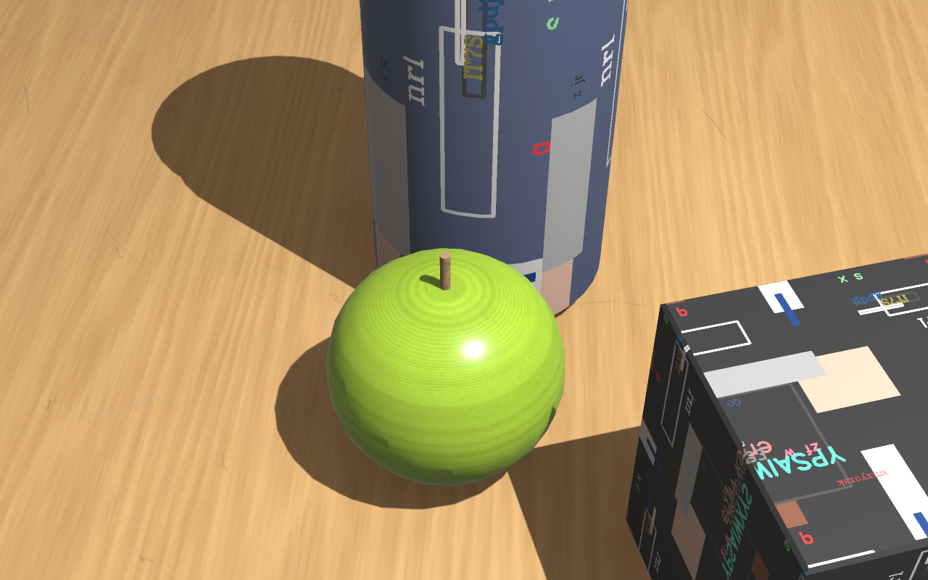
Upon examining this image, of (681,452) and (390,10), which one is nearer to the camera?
(681,452)

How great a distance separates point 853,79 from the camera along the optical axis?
45.4 centimetres

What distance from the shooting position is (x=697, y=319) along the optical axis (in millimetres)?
257

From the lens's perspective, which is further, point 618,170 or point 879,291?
point 618,170

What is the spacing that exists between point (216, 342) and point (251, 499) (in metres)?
0.057

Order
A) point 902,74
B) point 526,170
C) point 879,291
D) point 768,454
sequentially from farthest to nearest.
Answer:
point 902,74 > point 526,170 > point 879,291 > point 768,454

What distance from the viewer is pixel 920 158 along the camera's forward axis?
0.421 metres

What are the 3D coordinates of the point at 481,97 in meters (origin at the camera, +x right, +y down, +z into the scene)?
(0.004, -0.046, 0.299)

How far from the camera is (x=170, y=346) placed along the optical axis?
357 mm

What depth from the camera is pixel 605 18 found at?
0.298 meters

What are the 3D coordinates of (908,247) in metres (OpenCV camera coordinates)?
(0.138, -0.013, 0.389)

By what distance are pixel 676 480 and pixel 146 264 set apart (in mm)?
187

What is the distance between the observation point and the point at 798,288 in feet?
0.865

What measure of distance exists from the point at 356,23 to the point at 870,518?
31.5 centimetres

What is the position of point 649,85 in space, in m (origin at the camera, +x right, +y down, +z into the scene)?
(0.067, -0.074, 0.450)

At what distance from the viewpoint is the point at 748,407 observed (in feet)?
0.788

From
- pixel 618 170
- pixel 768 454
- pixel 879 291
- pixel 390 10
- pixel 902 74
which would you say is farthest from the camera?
pixel 902 74

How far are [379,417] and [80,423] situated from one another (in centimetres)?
9.5

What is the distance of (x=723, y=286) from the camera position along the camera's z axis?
1.234 ft

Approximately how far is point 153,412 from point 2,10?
223mm

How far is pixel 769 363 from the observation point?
24.8cm

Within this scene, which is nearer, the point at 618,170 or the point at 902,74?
the point at 618,170
